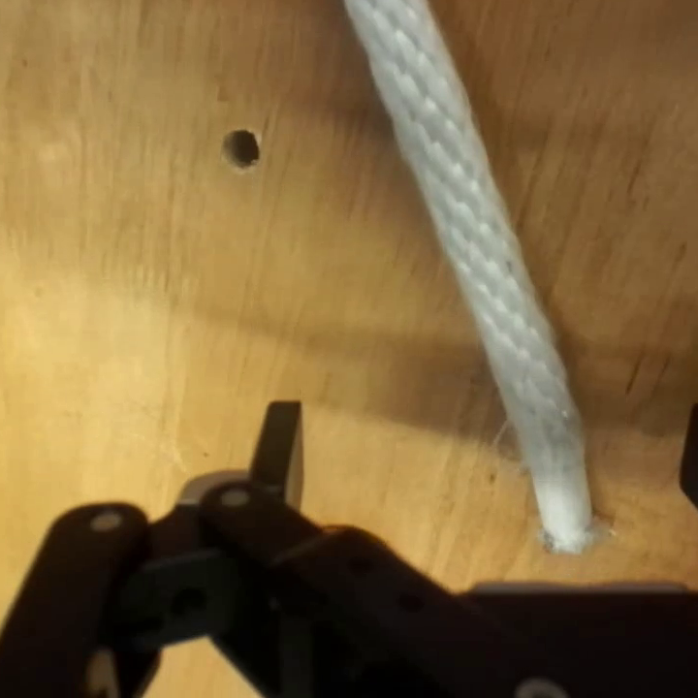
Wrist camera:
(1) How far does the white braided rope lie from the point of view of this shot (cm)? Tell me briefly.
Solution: That's 15.1 cm.
